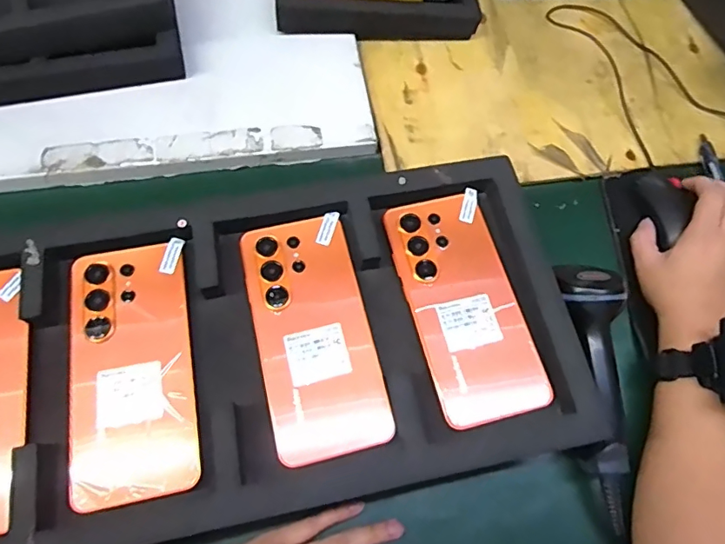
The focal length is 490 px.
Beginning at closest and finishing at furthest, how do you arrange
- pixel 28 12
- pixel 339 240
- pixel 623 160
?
pixel 339 240 < pixel 28 12 < pixel 623 160

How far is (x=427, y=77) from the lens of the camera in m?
0.538

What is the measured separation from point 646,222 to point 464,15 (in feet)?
0.951

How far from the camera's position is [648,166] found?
0.508 m

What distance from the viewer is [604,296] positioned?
1.239ft

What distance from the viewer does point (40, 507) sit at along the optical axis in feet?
0.945

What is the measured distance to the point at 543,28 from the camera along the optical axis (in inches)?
22.66

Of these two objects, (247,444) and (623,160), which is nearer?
(247,444)

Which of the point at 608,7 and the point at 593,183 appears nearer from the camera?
the point at 593,183

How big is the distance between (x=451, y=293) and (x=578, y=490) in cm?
19.3

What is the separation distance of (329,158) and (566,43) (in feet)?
1.034

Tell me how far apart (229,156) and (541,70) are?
353 millimetres

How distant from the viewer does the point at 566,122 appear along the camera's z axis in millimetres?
519

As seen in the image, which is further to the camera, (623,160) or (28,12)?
(623,160)

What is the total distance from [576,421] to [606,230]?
0.234 metres

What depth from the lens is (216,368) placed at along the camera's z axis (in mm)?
334

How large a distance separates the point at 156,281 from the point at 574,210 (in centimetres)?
39.3

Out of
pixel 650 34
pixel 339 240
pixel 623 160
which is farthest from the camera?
pixel 650 34

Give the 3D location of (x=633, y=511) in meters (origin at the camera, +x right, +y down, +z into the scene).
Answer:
(0.204, 0.180, 0.371)

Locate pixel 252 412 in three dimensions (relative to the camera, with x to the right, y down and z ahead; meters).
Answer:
(-0.071, 0.091, 0.320)

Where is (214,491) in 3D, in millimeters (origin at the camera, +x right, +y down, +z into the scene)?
(-88, 130, 292)

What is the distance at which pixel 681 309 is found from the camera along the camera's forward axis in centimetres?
41.6

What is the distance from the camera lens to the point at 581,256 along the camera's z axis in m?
0.471
